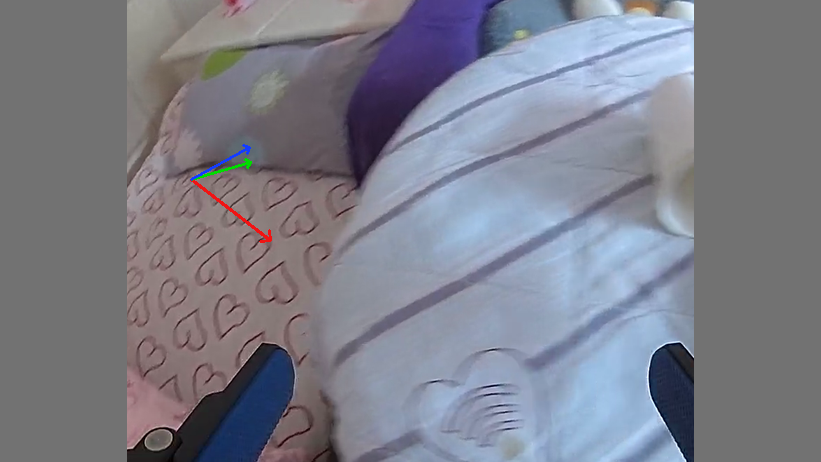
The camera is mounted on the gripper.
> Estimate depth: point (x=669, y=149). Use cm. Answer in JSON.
{"estimate_cm": 20.2}
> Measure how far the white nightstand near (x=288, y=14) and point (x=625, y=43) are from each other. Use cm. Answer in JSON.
{"estimate_cm": 109.3}
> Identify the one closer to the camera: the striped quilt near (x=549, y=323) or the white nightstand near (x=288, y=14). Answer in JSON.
{"estimate": "striped quilt"}
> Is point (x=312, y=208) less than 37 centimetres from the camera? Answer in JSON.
{"estimate": false}
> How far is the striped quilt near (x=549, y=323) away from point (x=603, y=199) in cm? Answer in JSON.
{"estimate_cm": 9.1}
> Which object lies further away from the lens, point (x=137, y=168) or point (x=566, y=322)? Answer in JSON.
{"estimate": "point (x=137, y=168)"}
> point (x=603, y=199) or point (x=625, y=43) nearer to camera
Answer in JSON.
{"estimate": "point (x=603, y=199)"}
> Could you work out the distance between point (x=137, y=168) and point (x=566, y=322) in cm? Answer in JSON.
{"estimate_cm": 188.4}
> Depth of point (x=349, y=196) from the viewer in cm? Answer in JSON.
{"estimate_cm": 89.5}
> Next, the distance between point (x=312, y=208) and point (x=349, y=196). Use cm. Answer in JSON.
{"estimate_cm": 8.5}
